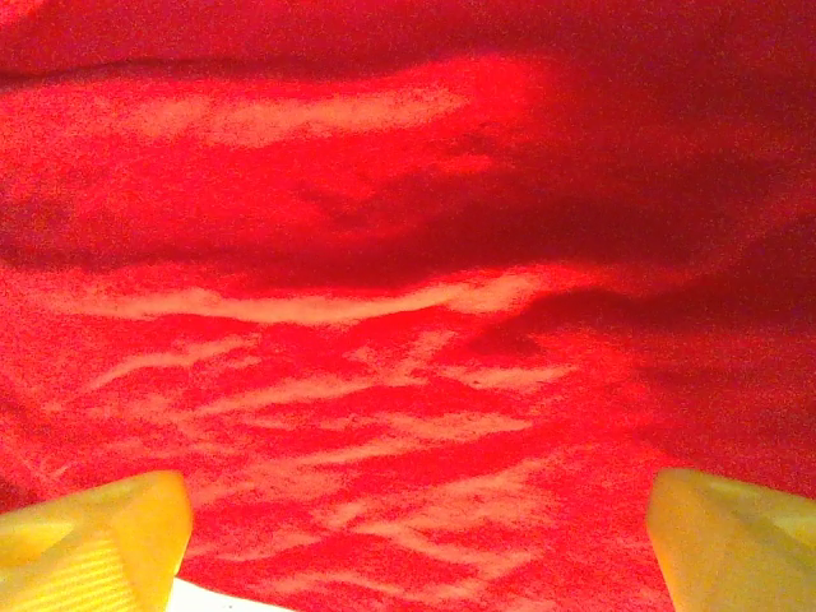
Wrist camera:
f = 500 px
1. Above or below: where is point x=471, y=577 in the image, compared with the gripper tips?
below
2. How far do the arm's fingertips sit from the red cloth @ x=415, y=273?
7.3 centimeters
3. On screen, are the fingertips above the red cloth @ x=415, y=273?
no
